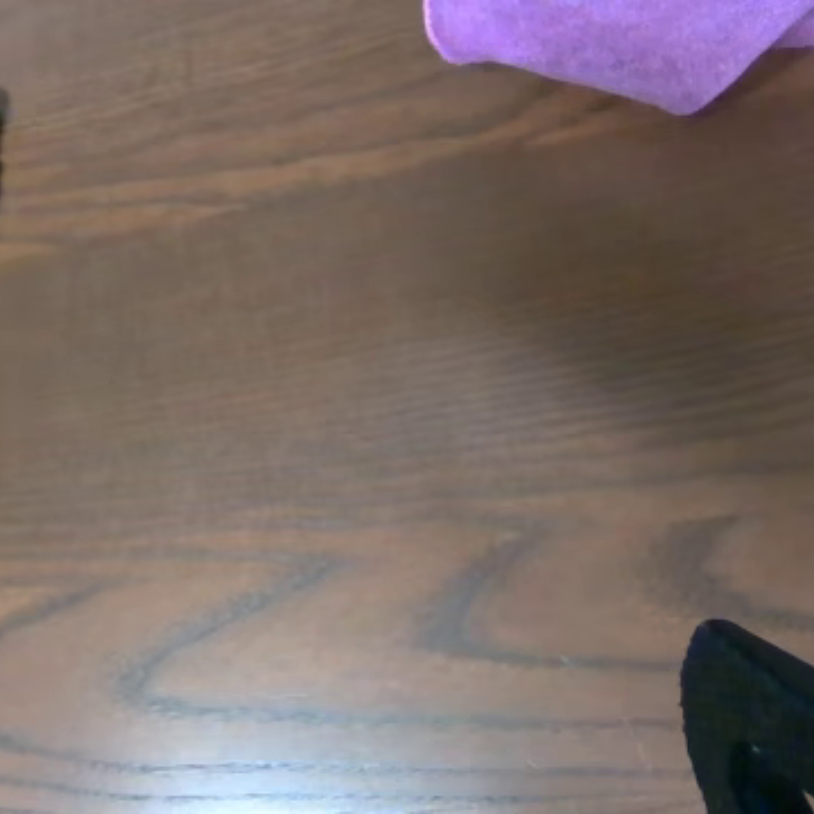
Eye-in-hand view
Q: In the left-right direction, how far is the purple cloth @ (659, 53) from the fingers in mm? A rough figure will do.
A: 134 mm to the right
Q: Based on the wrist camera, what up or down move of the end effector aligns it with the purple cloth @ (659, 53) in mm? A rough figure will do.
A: 78 mm up
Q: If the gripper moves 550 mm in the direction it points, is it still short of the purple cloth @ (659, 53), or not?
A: No
